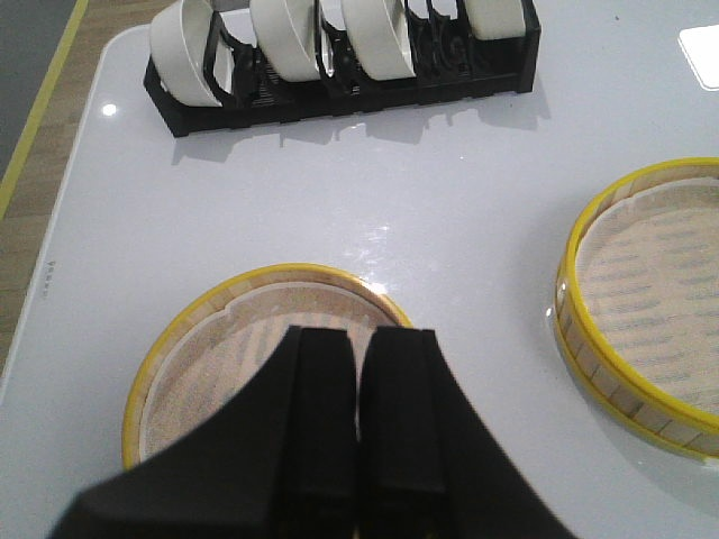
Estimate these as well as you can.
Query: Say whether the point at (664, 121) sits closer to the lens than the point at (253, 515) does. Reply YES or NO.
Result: NO.
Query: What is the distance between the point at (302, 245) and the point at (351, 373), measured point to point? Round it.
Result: 0.44 m.
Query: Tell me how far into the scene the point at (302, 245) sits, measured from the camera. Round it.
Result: 0.53 m.
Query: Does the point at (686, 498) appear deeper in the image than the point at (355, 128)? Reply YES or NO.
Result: NO.
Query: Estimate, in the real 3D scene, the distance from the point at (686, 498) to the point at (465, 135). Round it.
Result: 0.36 m.
